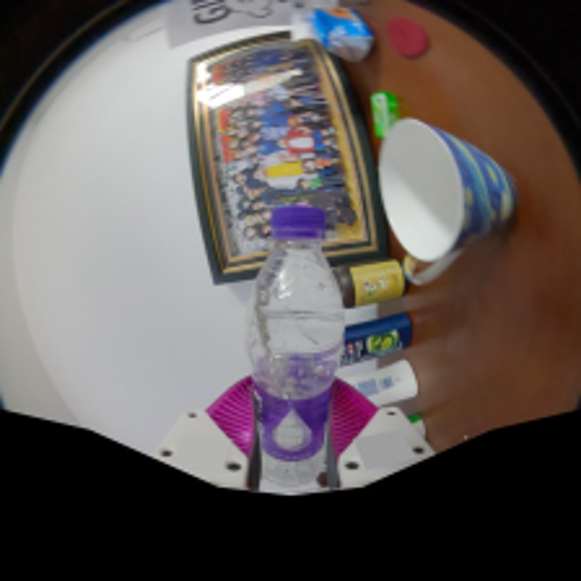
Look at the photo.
Pixel (351, 149) is how far from the camera?
Answer:
34.3 centimetres
Tell me the distance from the viewpoint to pixel (392, 328).
Answer:
35.0 centimetres
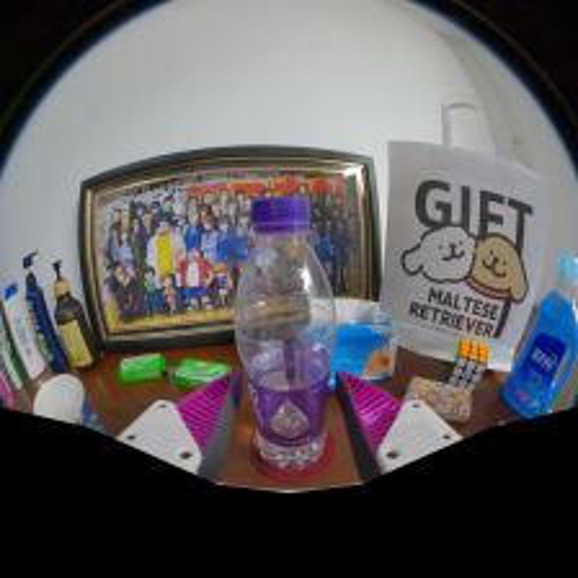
Pixel (192, 169) is how far from the camera?
Answer:
32.6 centimetres
Tell me the distance from the viewpoint to the white gift bag at (465, 246).
Answer:
24.3 centimetres
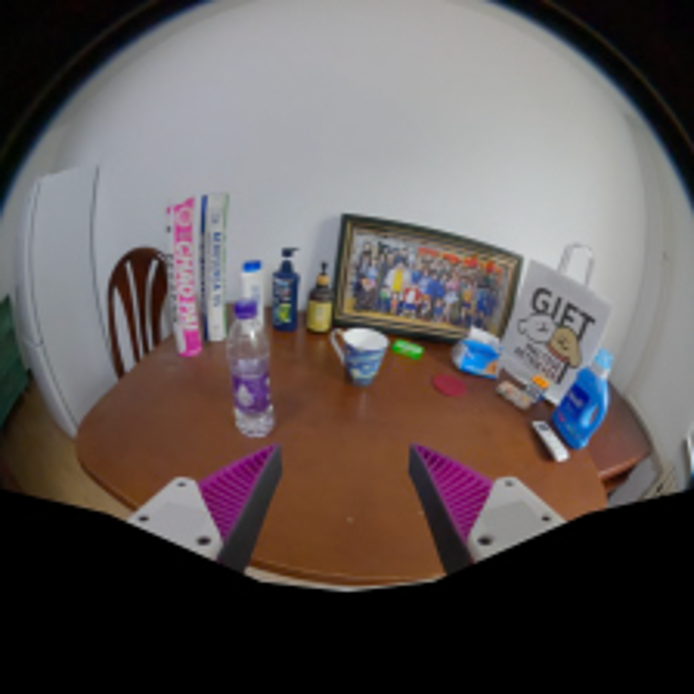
The round brown wooden table at (342, 466) is how far from the camera?
Answer:
40.6 centimetres
Tell me the distance from the viewpoint to pixel (543, 364).
Answer:
61.7 centimetres
